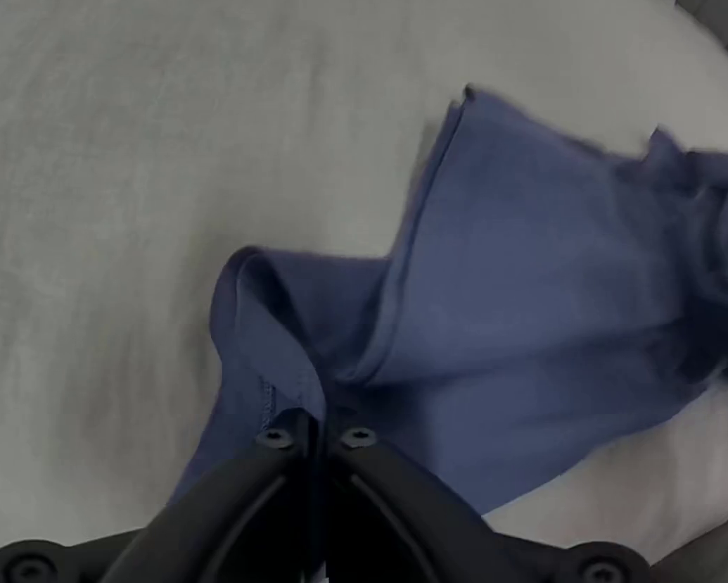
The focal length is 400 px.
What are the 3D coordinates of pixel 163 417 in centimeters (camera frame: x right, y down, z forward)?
(-6.1, 4.1, 11.2)

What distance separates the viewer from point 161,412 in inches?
4.42

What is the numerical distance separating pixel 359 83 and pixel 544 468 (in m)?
0.200

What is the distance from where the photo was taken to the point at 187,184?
14.1cm

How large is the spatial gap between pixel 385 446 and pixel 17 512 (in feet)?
0.389

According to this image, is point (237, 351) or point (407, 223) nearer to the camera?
point (237, 351)

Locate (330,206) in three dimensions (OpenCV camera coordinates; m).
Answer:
(-0.013, -0.034, 0.157)

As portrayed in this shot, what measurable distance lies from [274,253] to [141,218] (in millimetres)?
53

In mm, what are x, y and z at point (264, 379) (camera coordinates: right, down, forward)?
(-29, 27, 117)

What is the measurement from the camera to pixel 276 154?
158 mm

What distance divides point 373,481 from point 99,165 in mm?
149

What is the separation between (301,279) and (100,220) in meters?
0.079

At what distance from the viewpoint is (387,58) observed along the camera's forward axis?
0.204m

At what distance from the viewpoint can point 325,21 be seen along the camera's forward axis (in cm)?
20.2

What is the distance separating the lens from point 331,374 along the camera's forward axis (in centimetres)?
13.1

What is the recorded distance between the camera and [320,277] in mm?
138

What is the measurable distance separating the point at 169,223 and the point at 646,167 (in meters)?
0.309

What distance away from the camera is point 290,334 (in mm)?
120

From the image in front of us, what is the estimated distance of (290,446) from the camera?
91 millimetres

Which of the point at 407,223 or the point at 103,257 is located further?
the point at 407,223

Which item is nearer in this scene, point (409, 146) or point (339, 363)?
point (339, 363)
